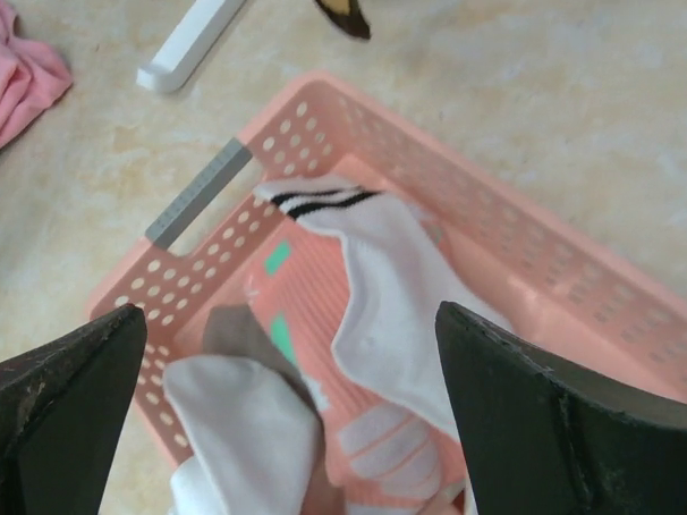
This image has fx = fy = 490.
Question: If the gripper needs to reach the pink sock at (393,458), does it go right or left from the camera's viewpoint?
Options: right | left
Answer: right

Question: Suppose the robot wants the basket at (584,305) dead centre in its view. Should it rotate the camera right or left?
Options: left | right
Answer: right

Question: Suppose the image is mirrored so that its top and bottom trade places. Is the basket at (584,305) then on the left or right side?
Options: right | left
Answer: right

